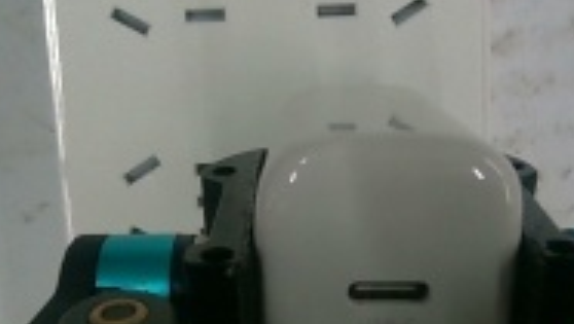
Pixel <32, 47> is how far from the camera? 16.2 cm.
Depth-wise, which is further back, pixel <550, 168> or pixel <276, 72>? Pixel <550, 168>.
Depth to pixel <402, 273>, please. 8.6 cm.
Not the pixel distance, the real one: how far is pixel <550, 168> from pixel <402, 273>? 9.5 cm.
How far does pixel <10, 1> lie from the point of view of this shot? 16.1 cm.
